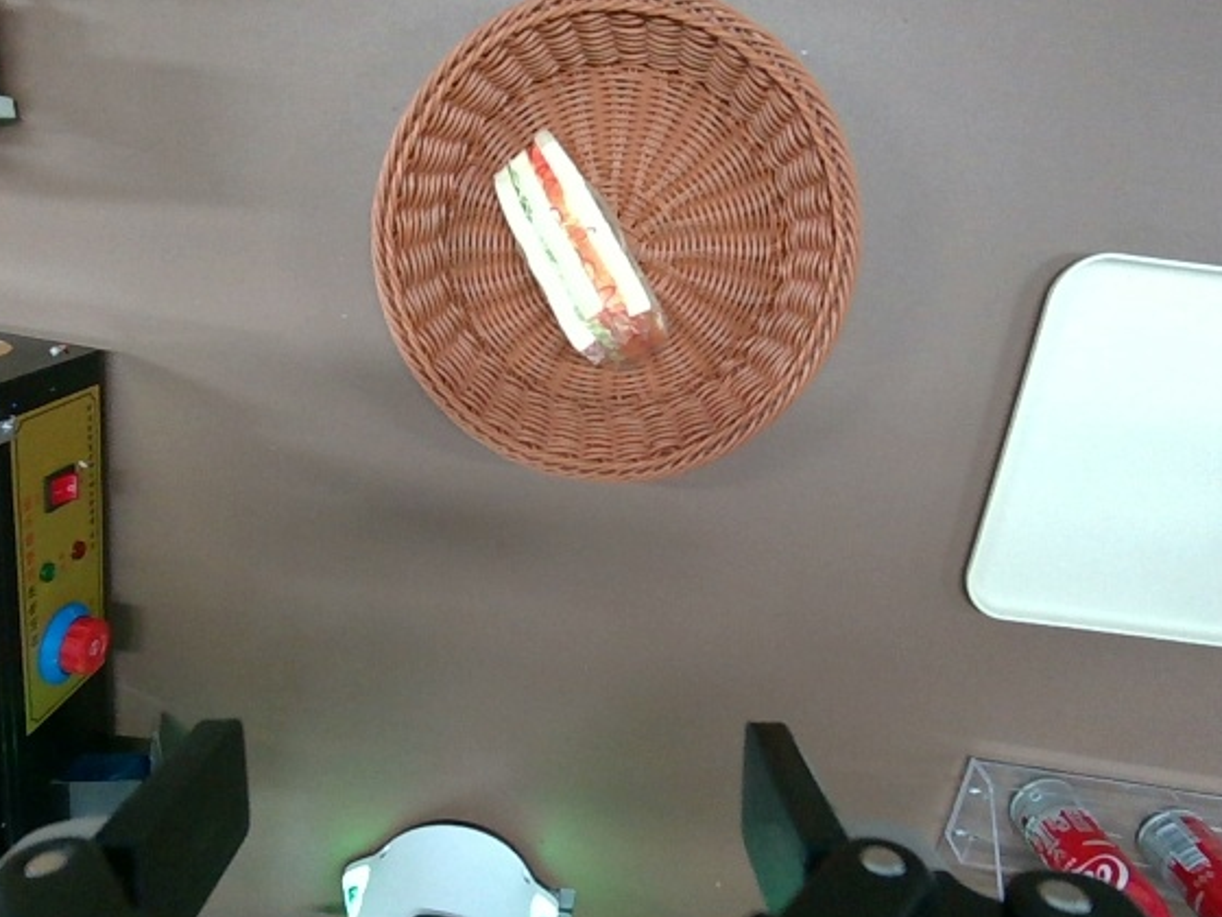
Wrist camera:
(1) Estimate the sandwich's real width, not how big it looks in the image. Answer in a sentence.
Solution: The breadth of the sandwich is about 5.4 cm.
